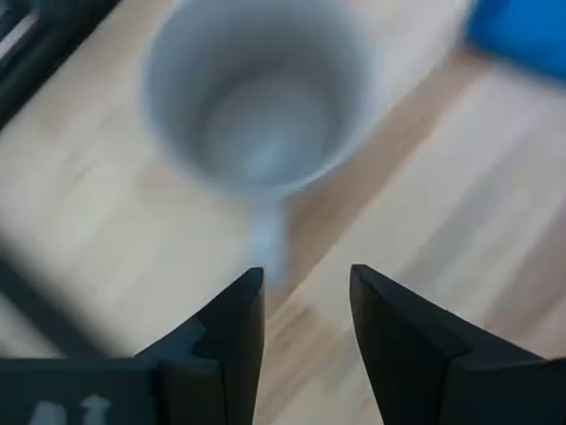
* **jaw tip to the white mug distance:** 18 cm
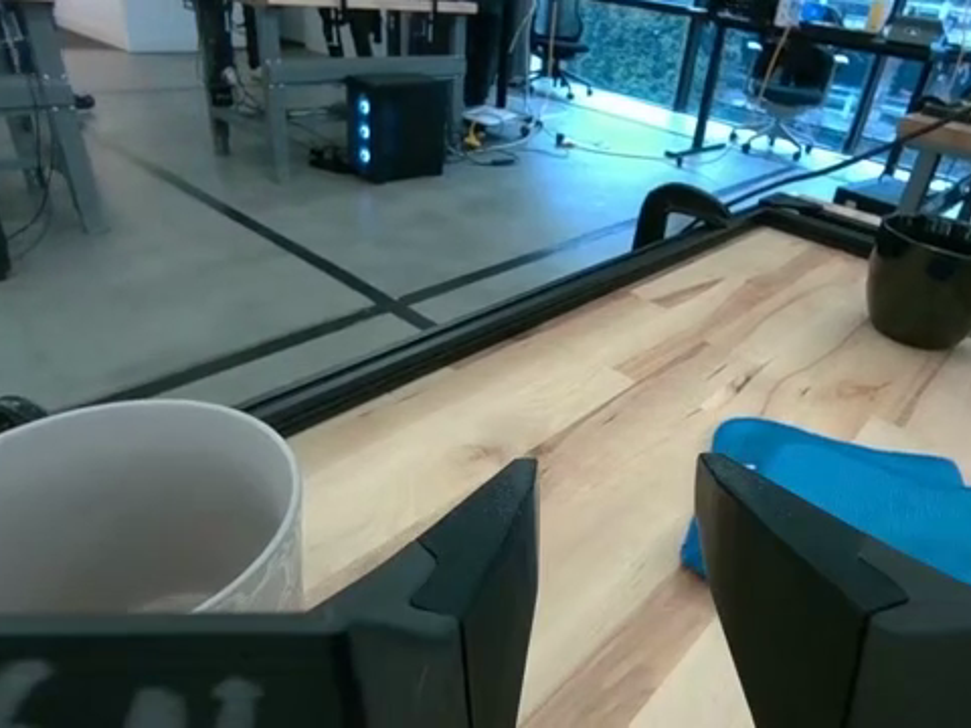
* **jaw tip to the light grey mug distance:** 20 cm
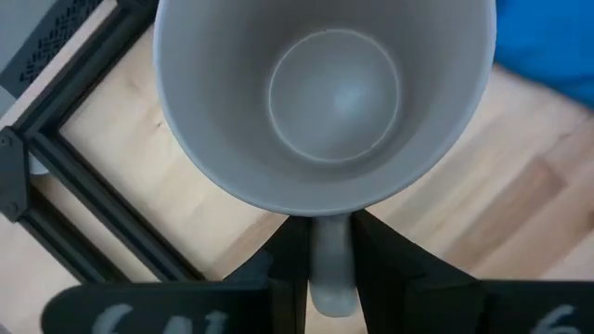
* **jaw tip to the light grey mug distance:** 5 cm
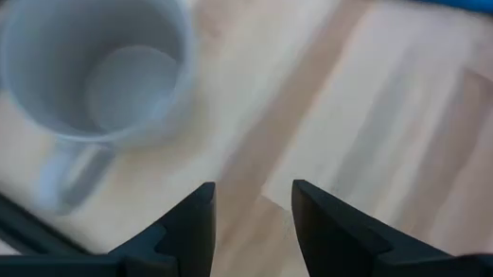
* **jaw tip to the white mug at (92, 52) distance:** 18 cm
